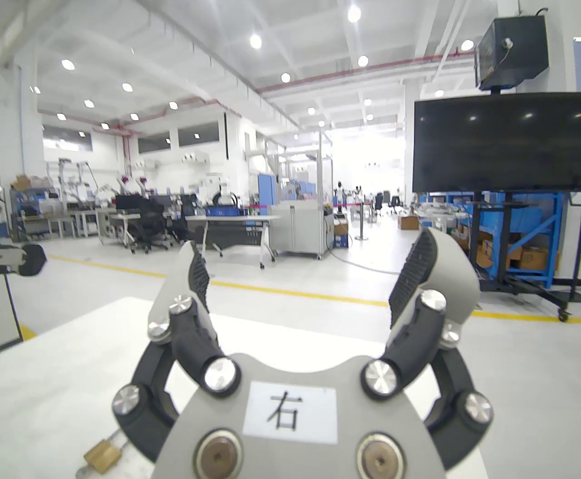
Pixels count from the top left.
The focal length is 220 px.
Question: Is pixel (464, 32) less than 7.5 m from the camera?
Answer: yes

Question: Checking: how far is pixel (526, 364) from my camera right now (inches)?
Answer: 47.8 in

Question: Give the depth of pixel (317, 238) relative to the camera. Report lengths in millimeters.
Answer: 3455 mm

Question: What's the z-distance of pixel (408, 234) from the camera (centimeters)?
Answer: 488.0 cm

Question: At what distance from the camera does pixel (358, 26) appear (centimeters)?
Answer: 402.4 cm

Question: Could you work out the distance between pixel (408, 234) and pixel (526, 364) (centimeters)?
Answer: 388.9 cm

